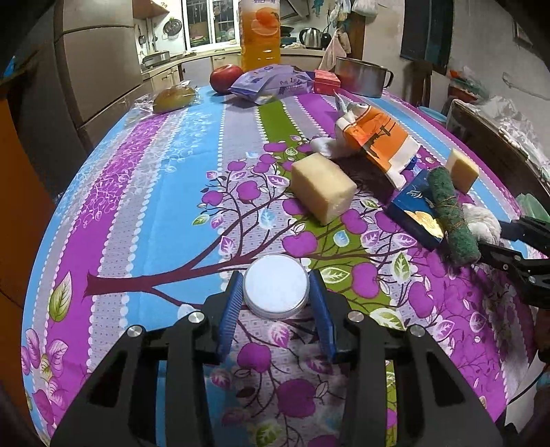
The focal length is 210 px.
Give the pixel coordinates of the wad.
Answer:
[480, 220]

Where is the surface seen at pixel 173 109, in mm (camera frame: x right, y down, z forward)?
(-209, -236, 338)

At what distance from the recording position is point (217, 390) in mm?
85

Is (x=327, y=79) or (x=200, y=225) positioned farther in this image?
(x=327, y=79)

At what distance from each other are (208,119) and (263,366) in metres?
0.33

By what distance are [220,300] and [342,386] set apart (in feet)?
0.27

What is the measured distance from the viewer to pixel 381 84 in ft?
1.29

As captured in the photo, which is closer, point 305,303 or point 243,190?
point 305,303

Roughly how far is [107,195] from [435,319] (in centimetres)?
33.3

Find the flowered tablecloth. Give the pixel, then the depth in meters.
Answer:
[165, 213], 0.165 meters

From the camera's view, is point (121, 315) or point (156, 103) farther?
point (156, 103)

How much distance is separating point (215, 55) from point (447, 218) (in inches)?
117.13

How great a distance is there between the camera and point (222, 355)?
66mm

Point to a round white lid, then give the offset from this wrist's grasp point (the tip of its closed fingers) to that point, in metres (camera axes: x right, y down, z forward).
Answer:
(275, 291), offset (0.000, 0.000, -0.020)

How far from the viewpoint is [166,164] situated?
0.21m

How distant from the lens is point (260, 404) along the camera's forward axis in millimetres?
81

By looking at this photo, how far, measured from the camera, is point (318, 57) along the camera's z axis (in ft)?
3.70

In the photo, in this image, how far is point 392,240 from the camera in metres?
0.15

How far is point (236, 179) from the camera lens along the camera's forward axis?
0.19 metres

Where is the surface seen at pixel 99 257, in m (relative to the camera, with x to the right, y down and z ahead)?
(-0.156, 0.027, 0.135)
